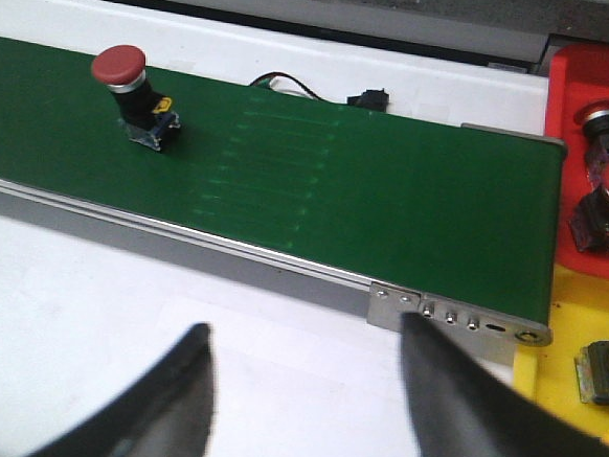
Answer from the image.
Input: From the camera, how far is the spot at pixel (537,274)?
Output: 0.334 meters
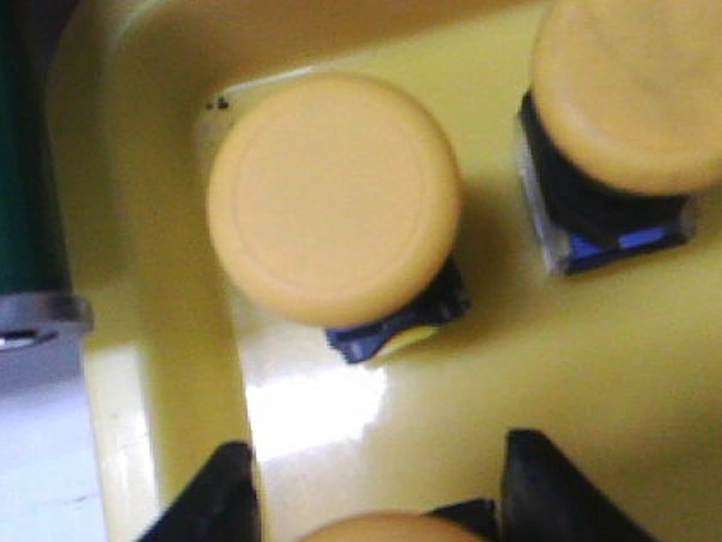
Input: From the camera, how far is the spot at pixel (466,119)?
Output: 0.206 meters
